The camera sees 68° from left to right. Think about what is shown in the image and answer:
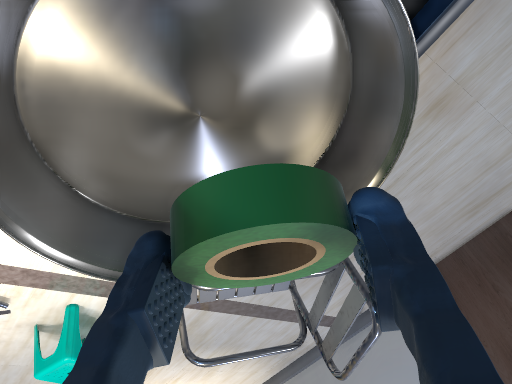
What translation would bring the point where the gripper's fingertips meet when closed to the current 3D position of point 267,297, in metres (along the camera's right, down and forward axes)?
(0.067, 0.623, 2.156)

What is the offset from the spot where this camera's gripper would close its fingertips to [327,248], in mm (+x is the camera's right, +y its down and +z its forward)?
(20, -1, -11)

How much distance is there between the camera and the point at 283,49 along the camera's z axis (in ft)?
0.45

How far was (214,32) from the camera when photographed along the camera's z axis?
128mm

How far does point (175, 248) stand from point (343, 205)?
53 millimetres

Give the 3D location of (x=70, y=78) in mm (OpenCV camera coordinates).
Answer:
(-63, -39, 128)

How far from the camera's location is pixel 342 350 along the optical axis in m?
2.85

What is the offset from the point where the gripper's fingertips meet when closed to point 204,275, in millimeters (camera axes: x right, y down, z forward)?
(-21, 9, -4)

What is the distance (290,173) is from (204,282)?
5.7 cm

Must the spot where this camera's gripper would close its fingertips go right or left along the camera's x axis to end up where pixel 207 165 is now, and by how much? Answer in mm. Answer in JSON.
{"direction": "left", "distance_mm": 25}

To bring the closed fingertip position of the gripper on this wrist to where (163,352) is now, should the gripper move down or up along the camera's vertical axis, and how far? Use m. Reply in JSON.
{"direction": "down", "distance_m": 0.026}

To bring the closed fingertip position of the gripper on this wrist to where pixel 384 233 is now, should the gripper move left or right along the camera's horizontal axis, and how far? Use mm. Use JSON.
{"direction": "right", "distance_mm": 32}

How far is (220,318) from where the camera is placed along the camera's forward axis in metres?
2.34

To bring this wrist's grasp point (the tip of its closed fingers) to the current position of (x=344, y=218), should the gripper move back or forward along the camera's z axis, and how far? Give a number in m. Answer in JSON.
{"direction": "back", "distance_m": 0.021}

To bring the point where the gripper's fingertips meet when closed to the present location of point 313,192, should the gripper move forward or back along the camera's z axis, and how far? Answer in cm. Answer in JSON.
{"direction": "back", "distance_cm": 2.6}

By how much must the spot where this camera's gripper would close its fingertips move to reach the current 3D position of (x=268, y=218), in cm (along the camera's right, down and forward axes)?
(0.0, -1.3, -3.4)

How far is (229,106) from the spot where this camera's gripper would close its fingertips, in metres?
0.06

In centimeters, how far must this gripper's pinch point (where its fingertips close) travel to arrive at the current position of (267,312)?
242.0

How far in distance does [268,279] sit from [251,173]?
56 millimetres

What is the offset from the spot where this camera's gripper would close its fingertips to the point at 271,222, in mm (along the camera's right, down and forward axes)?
(1, -12, -34)
